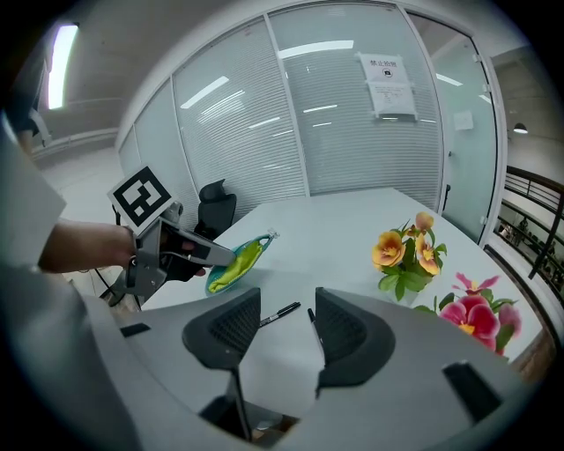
Prompt: Between the surface at (x=283, y=261) and the surface at (x=244, y=246), which is at greater depth?
[A] the surface at (x=283, y=261)
[B] the surface at (x=244, y=246)
Response: A

Prompt: Between the surface at (x=273, y=140) and the surface at (x=289, y=319), which is at greater depth?
[A] the surface at (x=289, y=319)
[B] the surface at (x=273, y=140)
Response: B

Prompt: Between the surface at (x=254, y=303) and the surface at (x=338, y=253), which is at greater depth?
[A] the surface at (x=338, y=253)
[B] the surface at (x=254, y=303)
Response: A

